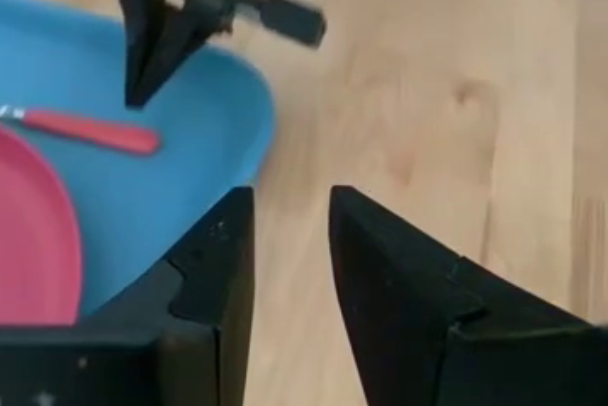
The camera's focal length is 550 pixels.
Prompt: In a selfie-style mirrored version of this photo, is the tray at <31, 50> on the right side?
a. no b. yes
Response: b.

Prompt: If I flick the tray at <31, 50> sideways toward whichever left-or-right border of the image is closest, does it go left or right?
a. right b. left
Response: b.

